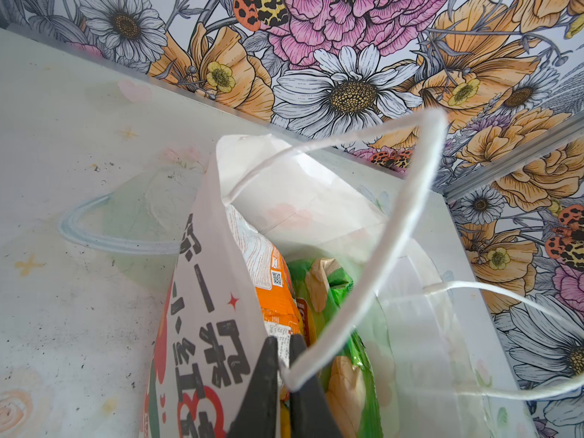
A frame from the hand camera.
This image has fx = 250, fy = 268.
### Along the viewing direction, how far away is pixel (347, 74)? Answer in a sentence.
From the look of it, pixel (347, 74) is 506 mm from the camera.

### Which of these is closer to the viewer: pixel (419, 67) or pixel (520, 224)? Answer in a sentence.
Comparing pixel (419, 67) with pixel (520, 224), the nearer to the camera is pixel (419, 67).

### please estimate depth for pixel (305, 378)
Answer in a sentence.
Looking through the camera, pixel (305, 378) is about 74 mm away.

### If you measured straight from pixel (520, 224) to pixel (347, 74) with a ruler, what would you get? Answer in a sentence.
The distance of pixel (520, 224) from pixel (347, 74) is about 661 mm.

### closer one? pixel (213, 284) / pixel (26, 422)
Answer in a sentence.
In the comparison between pixel (213, 284) and pixel (26, 422), the closer to the camera is pixel (213, 284).

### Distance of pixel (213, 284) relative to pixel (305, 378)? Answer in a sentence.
Pixel (213, 284) lies at a distance from pixel (305, 378) of about 63 mm.

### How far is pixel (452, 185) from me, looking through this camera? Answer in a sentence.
The image puts pixel (452, 185) at a depth of 879 mm.

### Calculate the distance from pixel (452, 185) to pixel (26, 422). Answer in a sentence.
Going straight from pixel (452, 185) to pixel (26, 422) covers 1081 mm.

